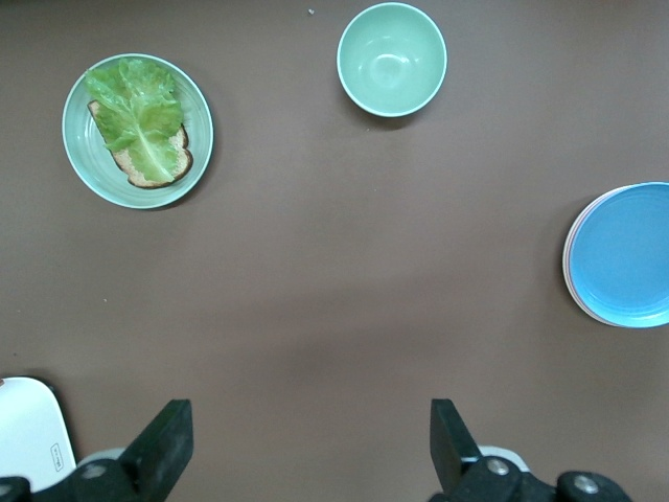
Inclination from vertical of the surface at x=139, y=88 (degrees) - 75 deg
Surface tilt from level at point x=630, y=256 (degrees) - 1 deg
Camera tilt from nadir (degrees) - 6 deg
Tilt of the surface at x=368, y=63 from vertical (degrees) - 79 deg
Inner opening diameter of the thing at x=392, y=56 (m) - 0.130 m
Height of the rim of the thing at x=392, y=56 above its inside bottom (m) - 0.031 m
